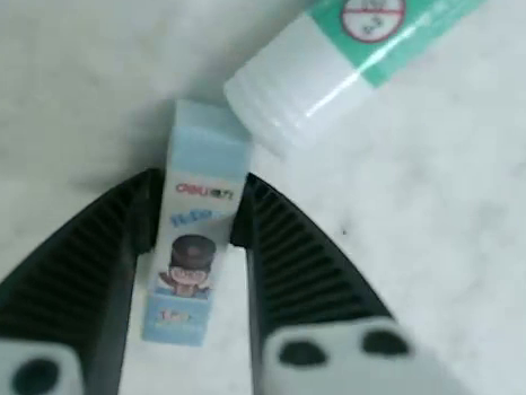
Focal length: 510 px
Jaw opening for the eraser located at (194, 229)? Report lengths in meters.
That'd be about 0.018 meters.

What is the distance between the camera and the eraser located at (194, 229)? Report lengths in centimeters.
Depth: 13.0 centimeters.

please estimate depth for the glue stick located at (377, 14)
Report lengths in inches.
4.4 inches from the camera.

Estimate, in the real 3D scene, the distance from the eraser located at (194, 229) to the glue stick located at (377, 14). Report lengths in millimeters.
I get 68 millimeters.

